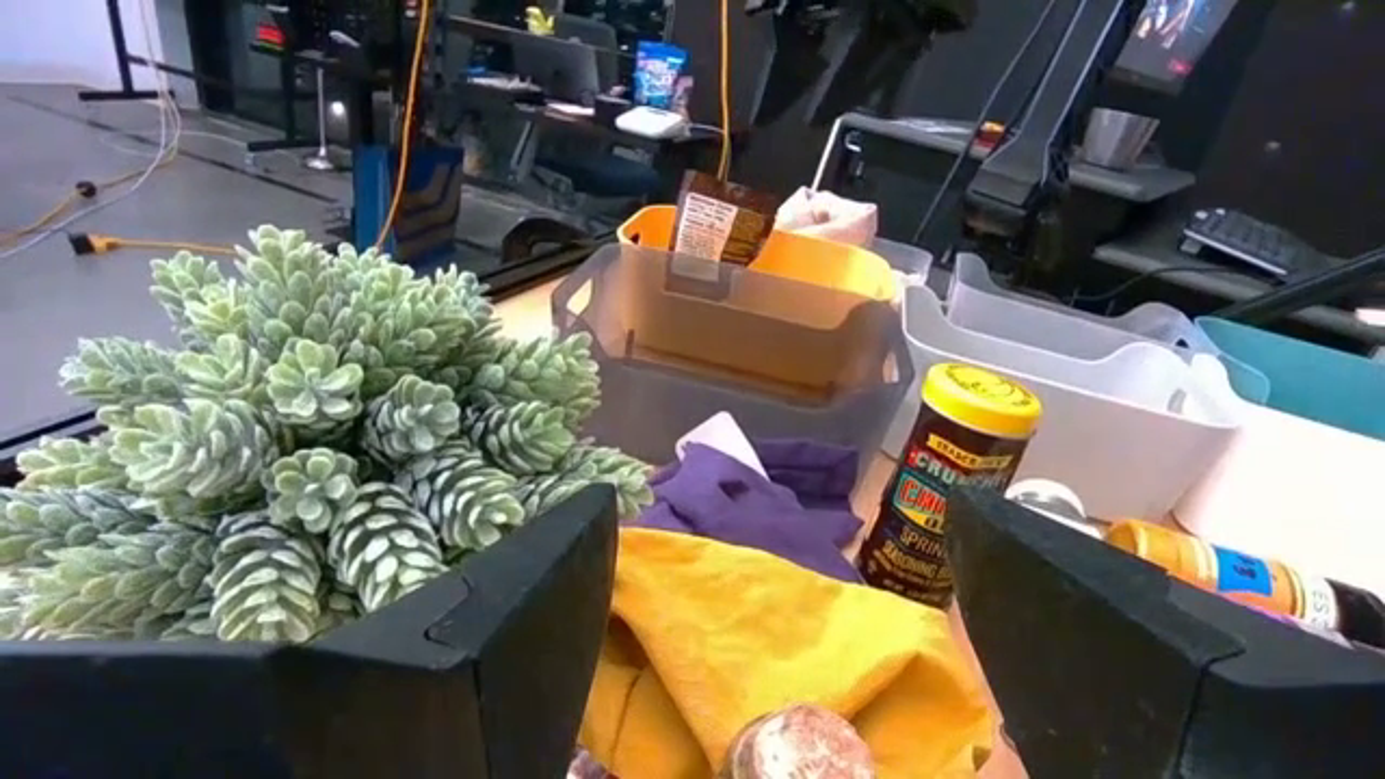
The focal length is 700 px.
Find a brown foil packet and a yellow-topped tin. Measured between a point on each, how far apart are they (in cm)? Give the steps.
Brown foil packet: pixel (723, 226), depth ~ 54.7 cm
Yellow-topped tin: pixel (974, 397), depth ~ 28.7 cm
Gap across the image ~ 16.3 cm
Depth gap = 54.7 - 28.7 = 26.0 cm
Distance = sqrt(gap across the image**2 + depth gap**2) = sqrt(16.3**2 + 26.0**2) = 30.7 cm
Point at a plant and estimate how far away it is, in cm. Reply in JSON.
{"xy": [381, 477], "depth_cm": 17.1}
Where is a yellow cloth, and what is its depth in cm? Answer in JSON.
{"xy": [743, 637], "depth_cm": 24.2}
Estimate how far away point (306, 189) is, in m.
3.343
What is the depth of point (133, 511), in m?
0.157
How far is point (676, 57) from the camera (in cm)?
238.1
